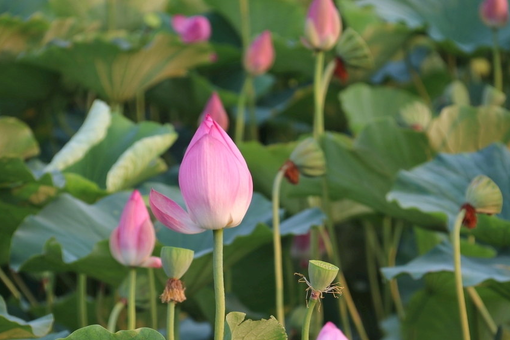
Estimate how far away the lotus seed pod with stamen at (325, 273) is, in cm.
325.6
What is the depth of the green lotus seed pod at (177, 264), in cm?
329.5
